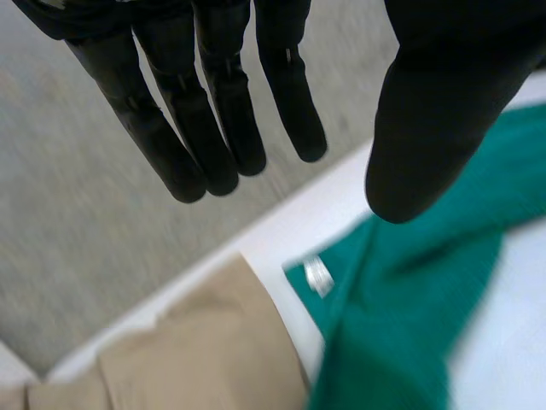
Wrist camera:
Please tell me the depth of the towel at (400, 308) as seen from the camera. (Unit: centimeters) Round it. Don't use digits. Twenty-nine centimetres.
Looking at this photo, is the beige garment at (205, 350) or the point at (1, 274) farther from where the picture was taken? The point at (1, 274).
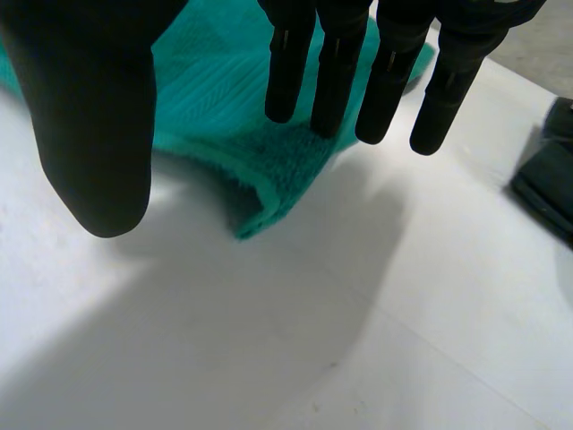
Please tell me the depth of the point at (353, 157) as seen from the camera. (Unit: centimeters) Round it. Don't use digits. Twenty centimetres.
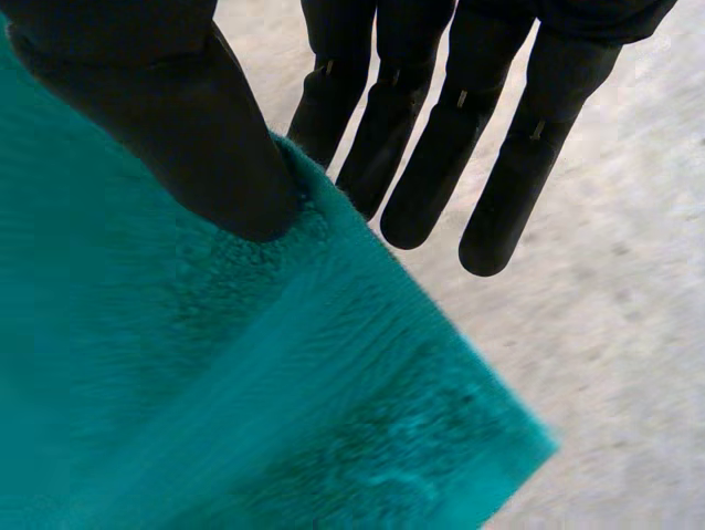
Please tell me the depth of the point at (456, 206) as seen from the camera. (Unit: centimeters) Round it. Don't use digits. Fifty-four centimetres.
